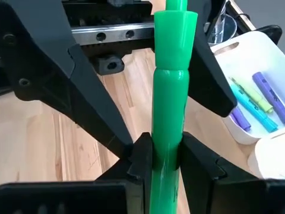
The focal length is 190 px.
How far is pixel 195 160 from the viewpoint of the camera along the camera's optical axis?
0.073 metres

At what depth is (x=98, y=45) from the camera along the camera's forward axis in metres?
0.128

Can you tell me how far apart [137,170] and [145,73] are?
435 millimetres

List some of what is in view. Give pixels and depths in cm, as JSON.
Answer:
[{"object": "green marker", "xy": [169, 89], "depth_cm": 8.2}]

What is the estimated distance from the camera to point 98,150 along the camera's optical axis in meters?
0.424

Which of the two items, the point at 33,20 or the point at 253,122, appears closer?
the point at 33,20

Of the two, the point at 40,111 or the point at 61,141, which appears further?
the point at 40,111

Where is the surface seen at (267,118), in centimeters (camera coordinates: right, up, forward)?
(23.7, -2.2, 35.6)

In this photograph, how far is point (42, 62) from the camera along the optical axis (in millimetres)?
91

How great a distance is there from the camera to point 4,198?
1.45 inches

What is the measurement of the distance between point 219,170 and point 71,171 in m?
0.412

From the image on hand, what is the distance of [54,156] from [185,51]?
17.47 inches

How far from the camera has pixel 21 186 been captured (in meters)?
0.036

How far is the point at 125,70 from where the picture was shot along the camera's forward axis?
50.6 cm

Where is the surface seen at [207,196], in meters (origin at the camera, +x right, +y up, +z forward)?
(0.022, -0.030, 0.063)

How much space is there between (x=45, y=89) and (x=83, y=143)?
14.05 inches

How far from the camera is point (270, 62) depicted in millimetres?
372

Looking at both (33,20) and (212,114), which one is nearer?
(33,20)
